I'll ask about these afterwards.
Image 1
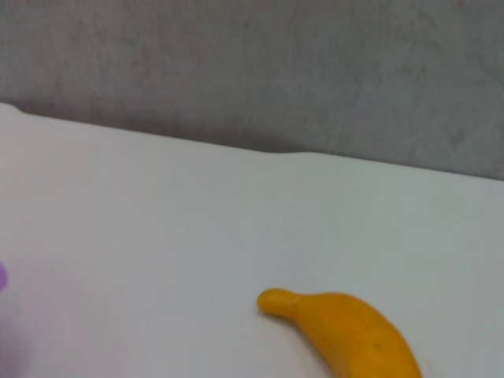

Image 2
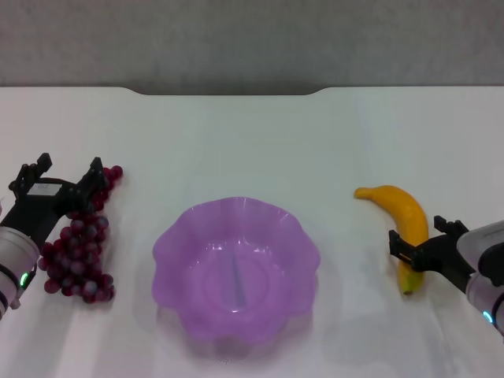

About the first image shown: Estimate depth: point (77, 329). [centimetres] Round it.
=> Depth: 27 centimetres.
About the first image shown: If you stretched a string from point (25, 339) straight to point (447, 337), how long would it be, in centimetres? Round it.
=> That's roughly 24 centimetres.
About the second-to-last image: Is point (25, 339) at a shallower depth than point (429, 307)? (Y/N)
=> Y
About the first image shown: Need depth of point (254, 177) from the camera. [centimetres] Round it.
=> That's 48 centimetres.
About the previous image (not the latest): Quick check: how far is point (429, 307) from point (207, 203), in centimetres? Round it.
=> Best guess: 20 centimetres.
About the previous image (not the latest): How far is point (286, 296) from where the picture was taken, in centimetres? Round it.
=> I'd say 30 centimetres.
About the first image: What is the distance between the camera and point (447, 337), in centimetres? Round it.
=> That's 29 centimetres.
